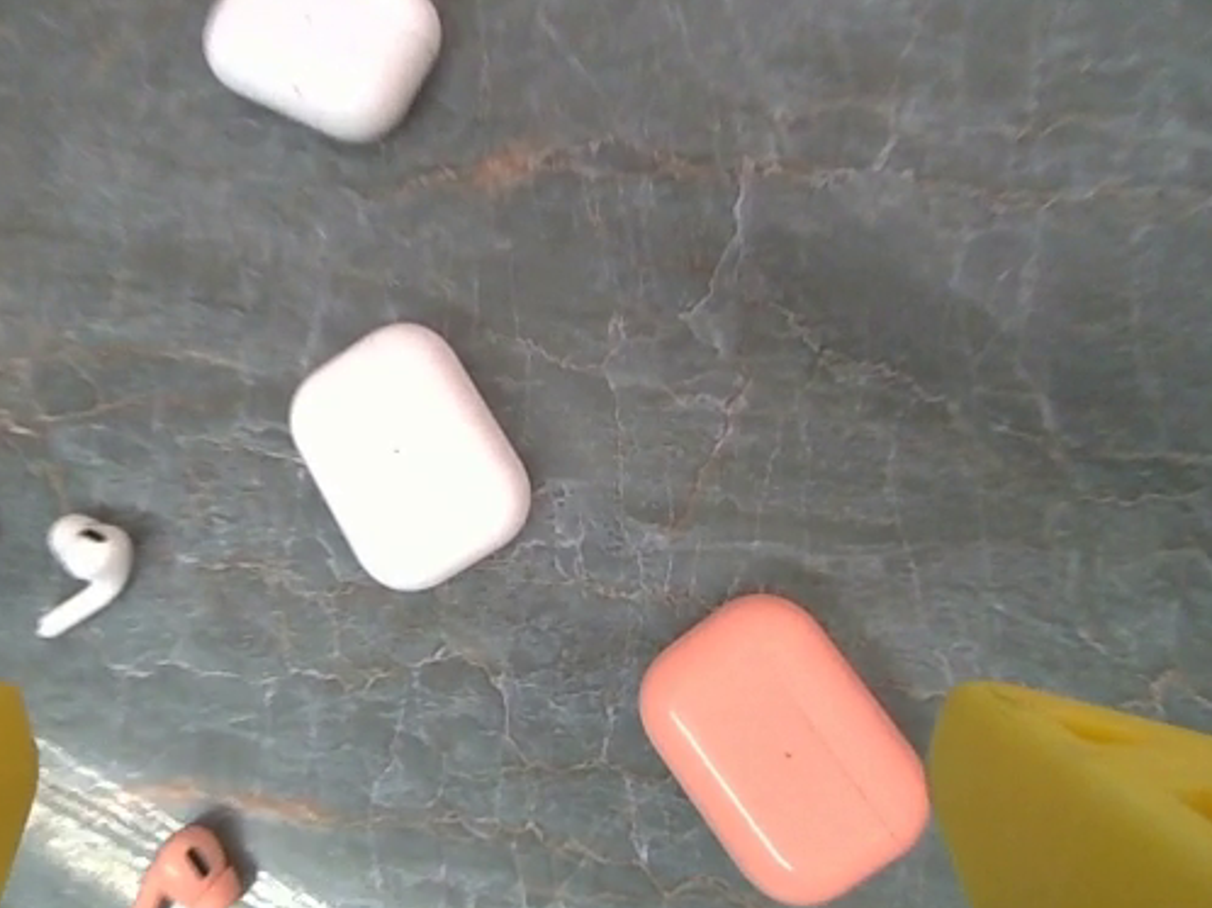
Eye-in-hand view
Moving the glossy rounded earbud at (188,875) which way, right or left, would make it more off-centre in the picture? Left.
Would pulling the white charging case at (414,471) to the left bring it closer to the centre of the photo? No.
